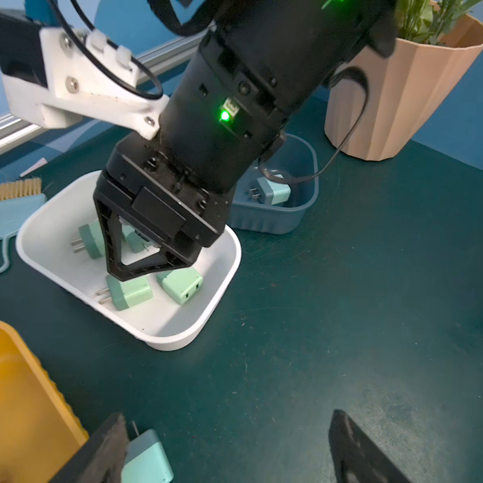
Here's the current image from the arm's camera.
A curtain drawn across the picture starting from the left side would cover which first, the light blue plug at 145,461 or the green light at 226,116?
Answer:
the light blue plug
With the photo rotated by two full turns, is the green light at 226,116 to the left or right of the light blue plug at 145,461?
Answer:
right
